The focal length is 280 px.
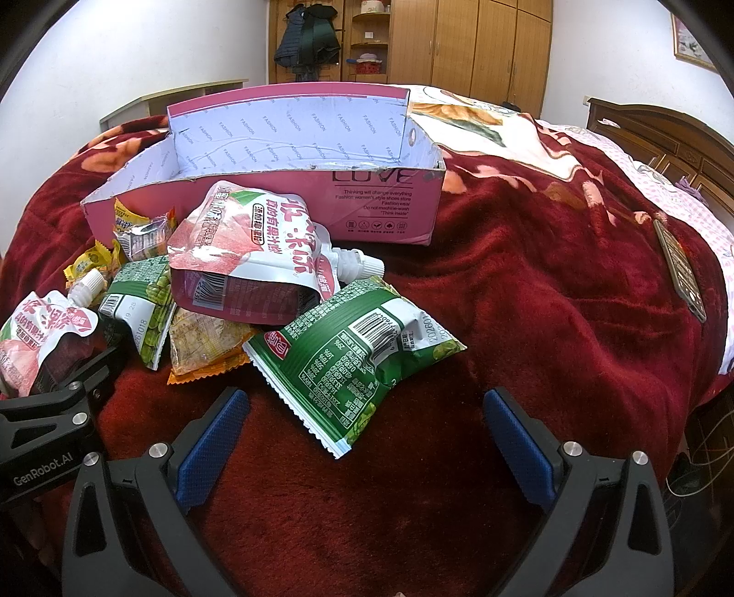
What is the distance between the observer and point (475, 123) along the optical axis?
54.2cm

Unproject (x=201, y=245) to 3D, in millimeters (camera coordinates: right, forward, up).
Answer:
(-66, 96, 25)

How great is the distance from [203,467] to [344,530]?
4.6 centimetres

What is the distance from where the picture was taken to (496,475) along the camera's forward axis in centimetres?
8.1

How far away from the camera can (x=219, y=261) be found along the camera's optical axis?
0.094 m

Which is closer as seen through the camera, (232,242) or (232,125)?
(232,242)

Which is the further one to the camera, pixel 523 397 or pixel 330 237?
pixel 330 237

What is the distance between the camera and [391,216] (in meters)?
0.161

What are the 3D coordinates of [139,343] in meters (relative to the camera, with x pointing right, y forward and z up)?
(-0.105, 0.097, -0.016)

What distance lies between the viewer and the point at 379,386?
3.82 inches

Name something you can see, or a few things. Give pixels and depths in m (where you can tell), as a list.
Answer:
- orange-edged crisp packet [206,340]: 0.105 m
- held pouch [41,335]

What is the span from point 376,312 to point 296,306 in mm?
31

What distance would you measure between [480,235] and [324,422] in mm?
155

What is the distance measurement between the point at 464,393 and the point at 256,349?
0.278ft

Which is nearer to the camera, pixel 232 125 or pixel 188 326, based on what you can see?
pixel 188 326

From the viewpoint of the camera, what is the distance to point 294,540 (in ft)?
0.205

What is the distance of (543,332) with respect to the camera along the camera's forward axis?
123 millimetres

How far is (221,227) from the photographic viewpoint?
10.4cm
